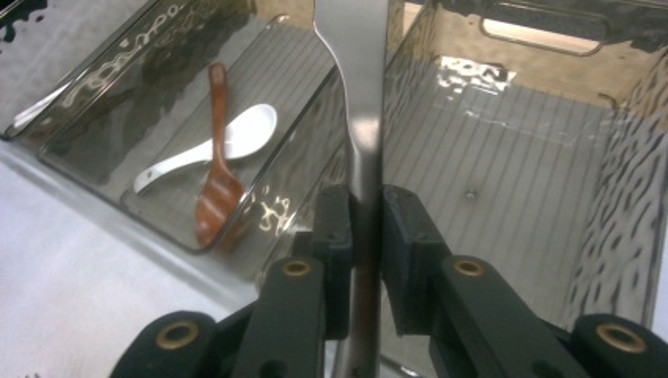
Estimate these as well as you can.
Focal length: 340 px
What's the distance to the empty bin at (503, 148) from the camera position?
260 millimetres

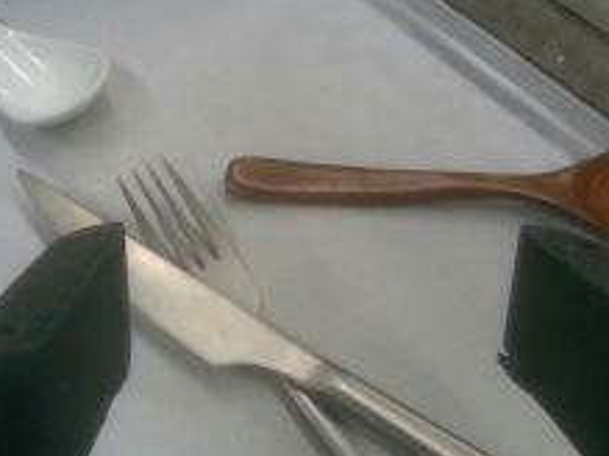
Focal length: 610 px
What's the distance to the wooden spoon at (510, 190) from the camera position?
209 millimetres

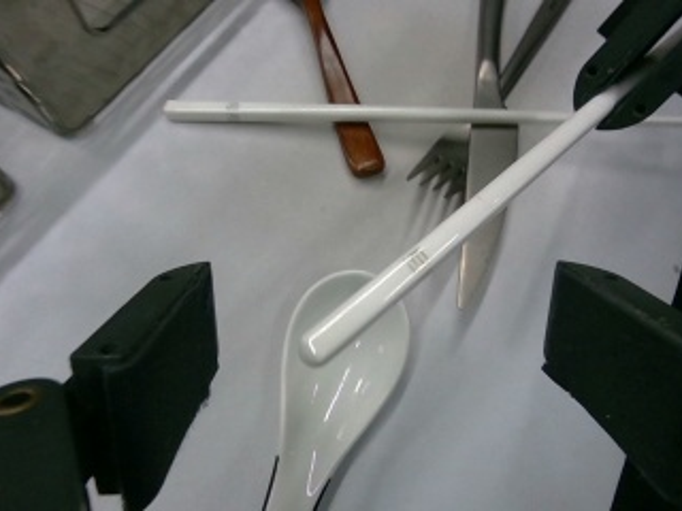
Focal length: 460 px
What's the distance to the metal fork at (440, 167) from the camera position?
206 millimetres

